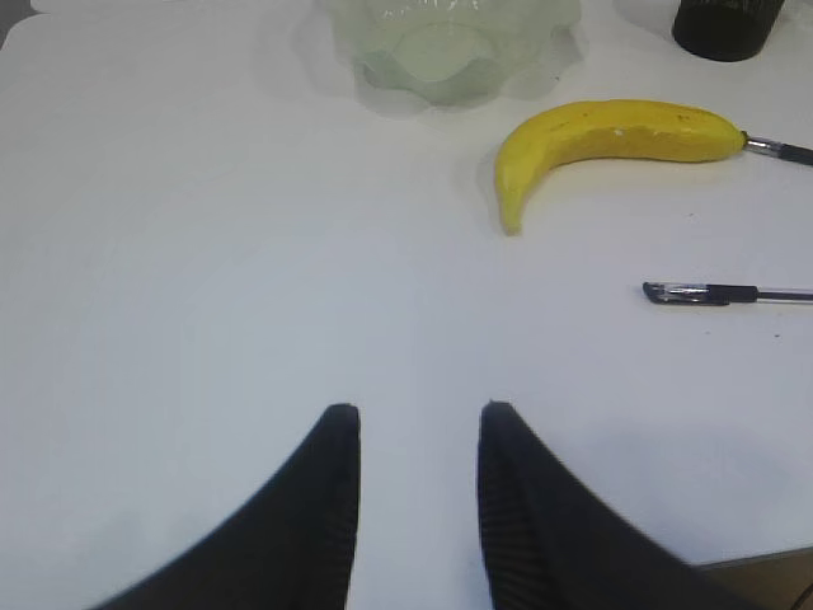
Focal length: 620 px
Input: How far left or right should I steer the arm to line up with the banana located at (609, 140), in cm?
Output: From here, 14.3 cm to the right.
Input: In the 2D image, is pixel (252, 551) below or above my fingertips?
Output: Pixel (252, 551) appears below the fingertips in the 2D image.
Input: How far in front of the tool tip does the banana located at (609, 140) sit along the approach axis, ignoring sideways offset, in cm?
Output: Roughly 36.7 cm.
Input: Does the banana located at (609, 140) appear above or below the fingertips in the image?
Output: The banana located at (609, 140) appears above the fingertips in the image.
